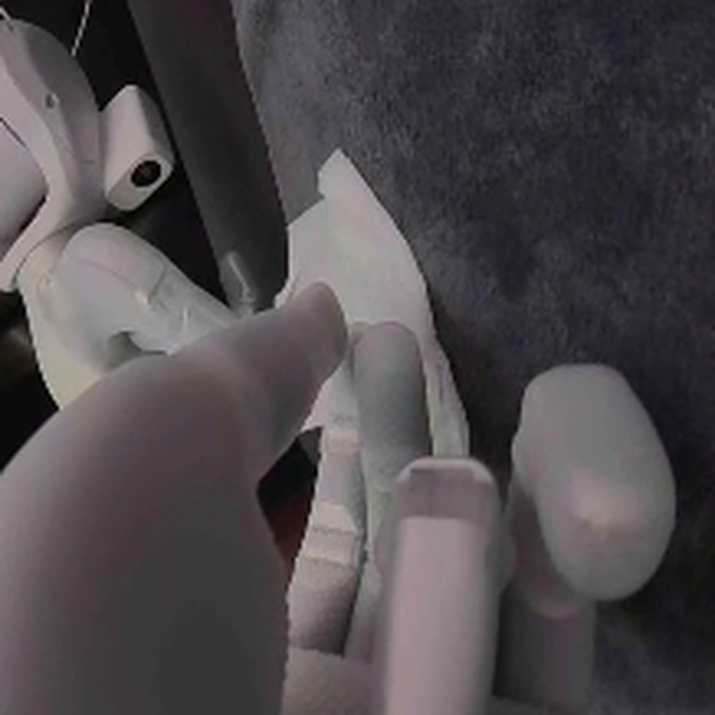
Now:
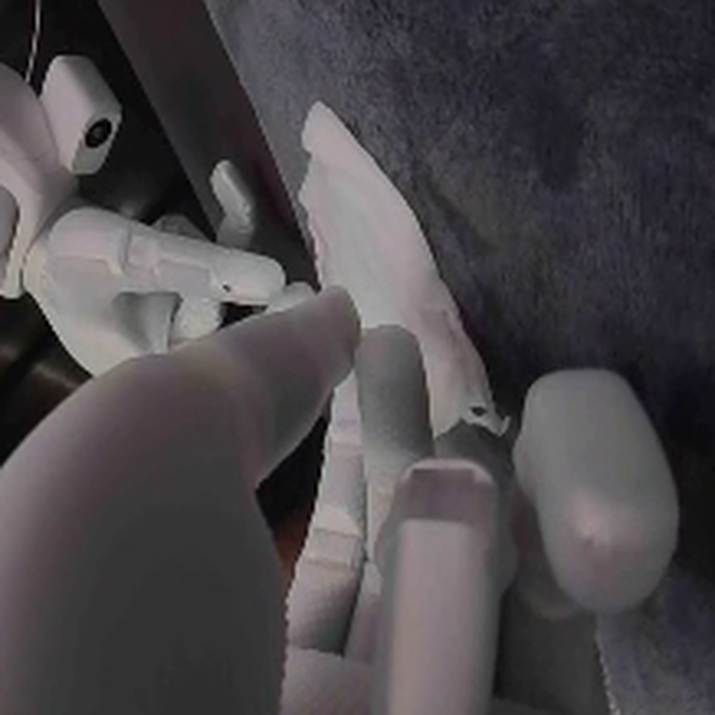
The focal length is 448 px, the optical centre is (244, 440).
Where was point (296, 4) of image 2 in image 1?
[321, 80]
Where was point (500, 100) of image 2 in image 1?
[476, 218]
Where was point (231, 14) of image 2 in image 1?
[259, 62]
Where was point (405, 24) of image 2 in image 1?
[411, 134]
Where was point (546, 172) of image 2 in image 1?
[503, 282]
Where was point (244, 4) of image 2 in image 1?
[273, 59]
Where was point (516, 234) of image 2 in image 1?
[475, 321]
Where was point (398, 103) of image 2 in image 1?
[395, 191]
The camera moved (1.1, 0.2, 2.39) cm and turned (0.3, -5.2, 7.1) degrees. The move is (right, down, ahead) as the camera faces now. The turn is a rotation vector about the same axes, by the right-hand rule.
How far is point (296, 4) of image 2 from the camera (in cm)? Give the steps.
Same point in image 1: (321, 80)
Lens distortion: too large to triangulate
Estimated depth ~ 11.3 cm
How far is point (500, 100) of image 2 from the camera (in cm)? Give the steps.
Same point in image 1: (476, 218)
Lens distortion: too large to triangulate
Estimated depth ~ 7.1 cm
